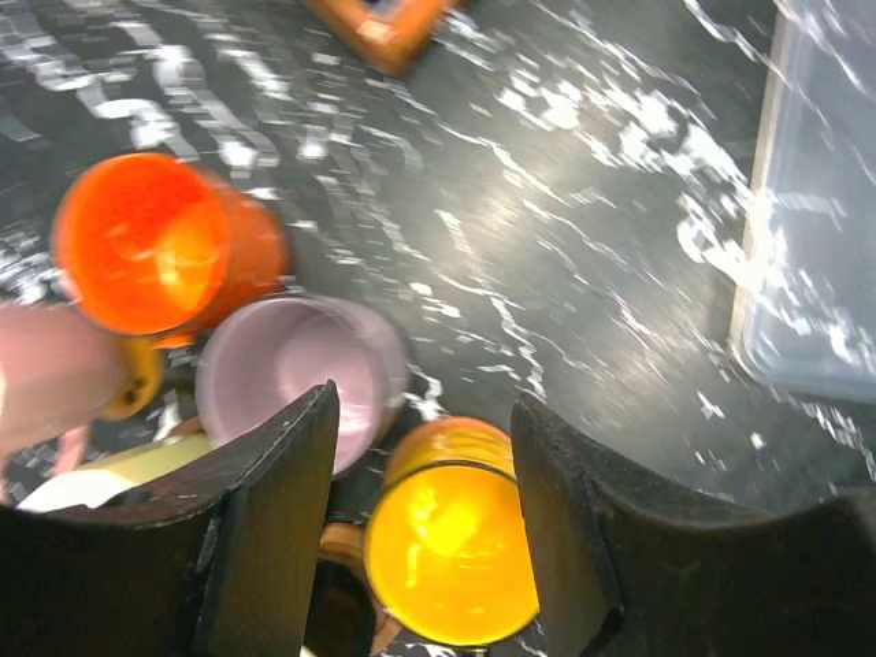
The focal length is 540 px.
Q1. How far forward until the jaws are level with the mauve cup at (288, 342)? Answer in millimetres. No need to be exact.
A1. About 123mm

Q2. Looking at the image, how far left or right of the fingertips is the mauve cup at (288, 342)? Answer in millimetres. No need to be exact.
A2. 84mm left

